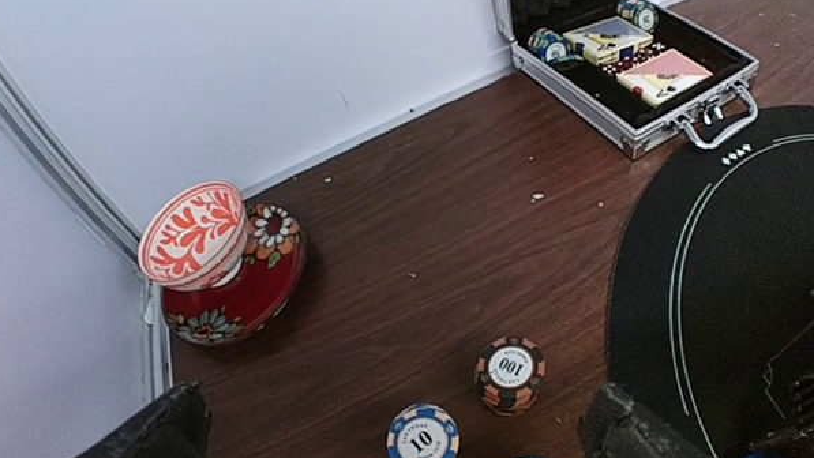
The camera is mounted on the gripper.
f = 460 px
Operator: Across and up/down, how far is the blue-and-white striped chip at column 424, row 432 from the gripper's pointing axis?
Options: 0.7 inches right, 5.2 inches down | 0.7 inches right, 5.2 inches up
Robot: 0.7 inches right, 5.2 inches down
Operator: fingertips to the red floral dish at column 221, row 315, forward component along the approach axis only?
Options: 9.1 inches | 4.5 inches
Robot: 9.1 inches
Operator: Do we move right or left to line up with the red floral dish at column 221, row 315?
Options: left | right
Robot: left
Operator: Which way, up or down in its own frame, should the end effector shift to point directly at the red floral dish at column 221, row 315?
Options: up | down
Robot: down
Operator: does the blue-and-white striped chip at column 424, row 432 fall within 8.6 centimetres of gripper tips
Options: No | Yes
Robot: No
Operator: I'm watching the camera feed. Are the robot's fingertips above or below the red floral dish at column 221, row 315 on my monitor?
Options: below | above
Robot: below
